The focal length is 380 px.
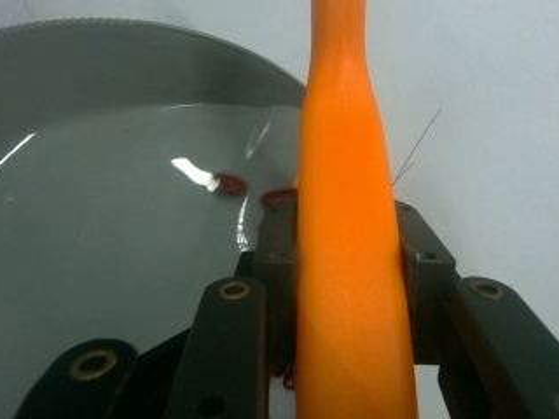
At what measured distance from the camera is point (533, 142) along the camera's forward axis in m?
0.18

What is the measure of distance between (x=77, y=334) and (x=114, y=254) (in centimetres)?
3.1

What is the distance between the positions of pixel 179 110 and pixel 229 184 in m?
0.05

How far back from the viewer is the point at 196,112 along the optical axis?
18.6 centimetres

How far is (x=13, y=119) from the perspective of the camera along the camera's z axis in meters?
0.18

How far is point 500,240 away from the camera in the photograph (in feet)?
0.51

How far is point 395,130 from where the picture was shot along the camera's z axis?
182 millimetres

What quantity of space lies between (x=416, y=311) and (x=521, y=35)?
0.720ft

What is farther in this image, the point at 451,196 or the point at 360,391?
the point at 451,196

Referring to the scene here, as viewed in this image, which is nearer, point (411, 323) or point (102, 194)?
point (411, 323)

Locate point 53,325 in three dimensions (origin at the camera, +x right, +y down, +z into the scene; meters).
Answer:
(-0.081, 0.042, 0.141)

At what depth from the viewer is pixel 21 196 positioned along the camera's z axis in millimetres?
165

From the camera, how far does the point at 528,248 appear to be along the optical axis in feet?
0.51

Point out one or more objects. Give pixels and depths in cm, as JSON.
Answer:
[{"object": "orange brush", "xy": [345, 262], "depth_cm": 8.0}]

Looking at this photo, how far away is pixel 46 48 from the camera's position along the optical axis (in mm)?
162

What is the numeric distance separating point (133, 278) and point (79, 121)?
8.5cm

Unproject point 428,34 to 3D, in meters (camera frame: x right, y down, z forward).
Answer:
(0.087, -0.102, 0.214)

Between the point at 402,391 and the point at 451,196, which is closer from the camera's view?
the point at 402,391
